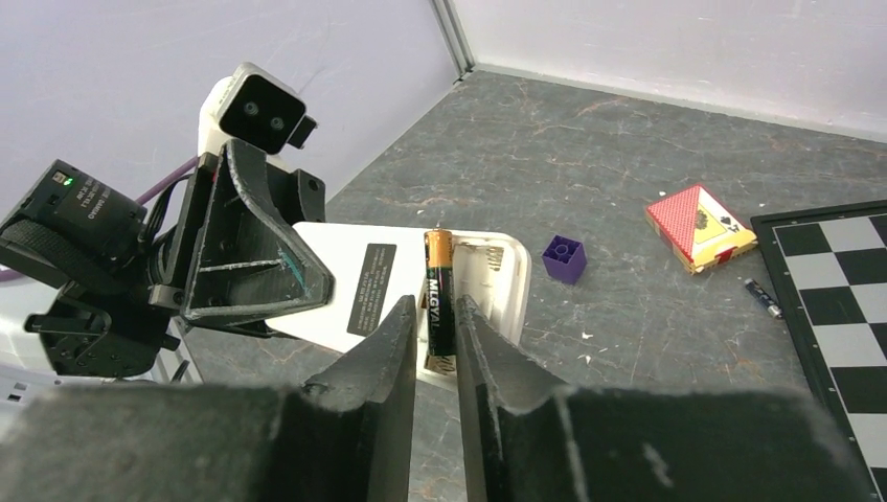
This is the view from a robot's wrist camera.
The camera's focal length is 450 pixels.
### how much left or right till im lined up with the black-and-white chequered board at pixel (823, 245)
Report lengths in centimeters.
Right by 34.4 centimeters

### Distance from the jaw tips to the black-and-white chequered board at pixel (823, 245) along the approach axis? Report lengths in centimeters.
About 17.7 centimeters

